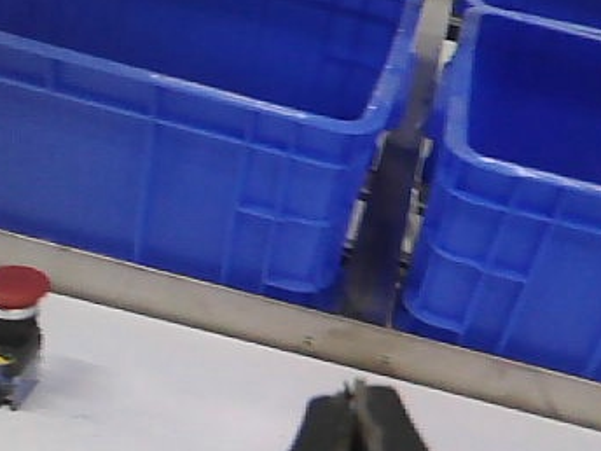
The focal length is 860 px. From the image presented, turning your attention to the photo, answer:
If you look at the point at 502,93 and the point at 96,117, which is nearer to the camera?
the point at 96,117

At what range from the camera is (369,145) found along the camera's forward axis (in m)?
0.555

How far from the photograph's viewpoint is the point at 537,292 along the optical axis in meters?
0.570

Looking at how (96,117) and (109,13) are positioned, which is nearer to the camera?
(96,117)

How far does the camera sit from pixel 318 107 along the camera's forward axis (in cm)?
84.8

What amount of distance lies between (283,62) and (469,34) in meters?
0.195

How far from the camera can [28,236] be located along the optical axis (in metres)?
0.630

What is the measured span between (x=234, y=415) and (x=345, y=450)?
0.457 m

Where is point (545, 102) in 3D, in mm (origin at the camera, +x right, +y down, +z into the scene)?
(233, -117, 808)

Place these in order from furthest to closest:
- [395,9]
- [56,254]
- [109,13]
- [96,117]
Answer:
[109,13]
[395,9]
[56,254]
[96,117]

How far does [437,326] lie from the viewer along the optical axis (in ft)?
1.965

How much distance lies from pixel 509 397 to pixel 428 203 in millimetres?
149

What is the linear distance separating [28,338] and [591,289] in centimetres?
35.2

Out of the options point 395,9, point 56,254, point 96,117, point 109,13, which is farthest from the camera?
point 109,13

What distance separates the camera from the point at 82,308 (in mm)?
616

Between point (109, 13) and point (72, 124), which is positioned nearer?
point (72, 124)

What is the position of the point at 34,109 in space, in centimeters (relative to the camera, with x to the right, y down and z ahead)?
(-17.4, -7.6, 57.4)

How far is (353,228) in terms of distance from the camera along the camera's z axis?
2.311 feet

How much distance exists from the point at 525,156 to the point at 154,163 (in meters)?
0.412

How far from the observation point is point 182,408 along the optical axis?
53.6 cm

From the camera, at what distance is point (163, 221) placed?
601mm

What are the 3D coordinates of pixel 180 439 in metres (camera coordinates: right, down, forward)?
(-0.070, 0.125, 0.510)

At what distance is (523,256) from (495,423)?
0.387 ft
